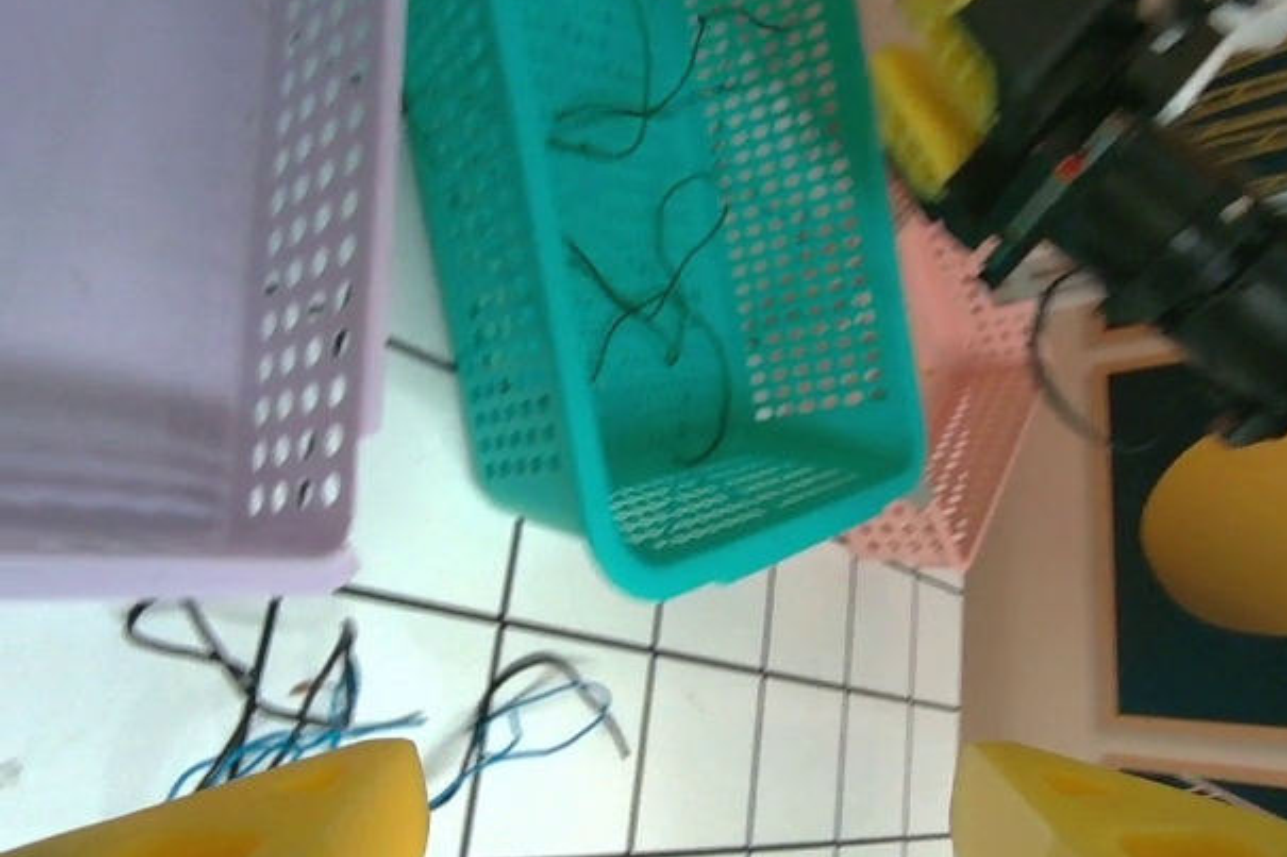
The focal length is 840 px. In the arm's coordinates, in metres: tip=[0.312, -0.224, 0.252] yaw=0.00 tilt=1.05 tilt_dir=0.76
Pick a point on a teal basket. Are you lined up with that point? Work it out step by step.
Teal basket: at (705, 513)
Where the gripper would land if lowered straight down: (39, 683)
Gap right in the image ≈ 0.214 m
Gap up in the image ≈ 0.065 m
Image right, in the arm's axes = (cos(yaw), sin(yaw)) = (cos(0.00), sin(0.00)) = (1.000, 0.000)
Image up, in the arm's axes = (-sin(yaw), cos(yaw)) = (0.000, 1.000)
Move = gap right × image right + gap up × image up = 0.214 × (1.000, 0.000) + 0.065 × (0.000, 1.000) = (0.214, 0.065) m
New position = tip + move = (0.312, -0.224) + (0.214, 0.065) = (0.526, -0.159) m
Distance to move = √(0.214² + 0.065²) = 0.224 m
Lined up (within 0.02 m)? 0.224 ≥ 0.02, so no
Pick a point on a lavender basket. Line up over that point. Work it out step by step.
Lavender basket: at (322, 279)
Where the gripper would land if lowered straight down: (39, 683)
Gap right in the image ≈ 0.045 m
Gap up in the image ≈ 0.123 m
Image right, in the arm's axes = (cos(yaw), sin(yaw)) = (cos(0.00), sin(0.00)) = (1.000, 0.000)
Image up, in the arm's axes = (-sin(yaw), cos(yaw)) = (0.000, 1.000)
Move = gap right × image right + gap up × image up = 0.045 × (1.000, 0.000) + 0.123 × (0.000, 1.000) = (0.045, 0.123) m
New position = tip + move = (0.312, -0.224) + (0.045, 0.123) = (0.357, -0.101) m
Distance to move = √(0.045² + 0.123²) = 0.131 m
Already lined up (within 0.02 m)? 0.131 ≥ 0.02, so no
